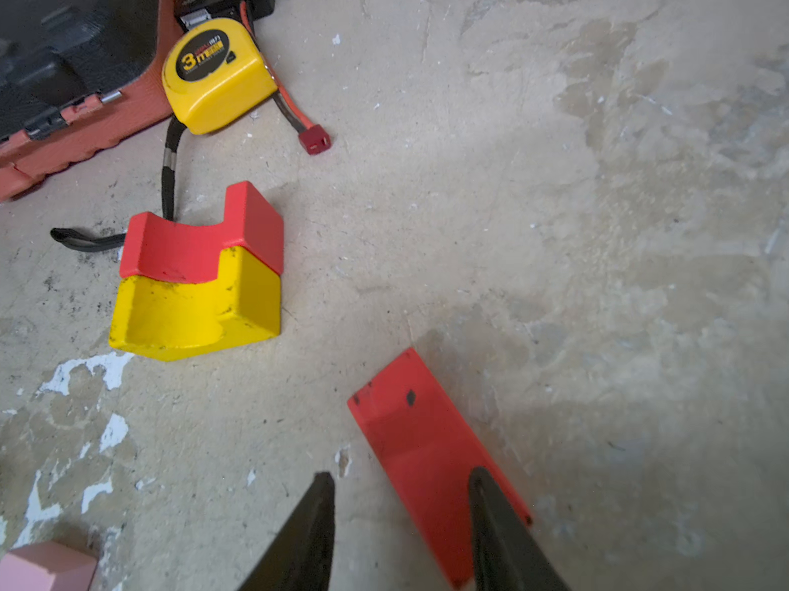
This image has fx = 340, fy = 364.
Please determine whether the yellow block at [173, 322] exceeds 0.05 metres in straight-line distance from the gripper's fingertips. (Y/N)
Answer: Y
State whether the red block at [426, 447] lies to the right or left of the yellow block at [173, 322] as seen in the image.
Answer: right
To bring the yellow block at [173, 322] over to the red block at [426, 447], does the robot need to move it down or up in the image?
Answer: down
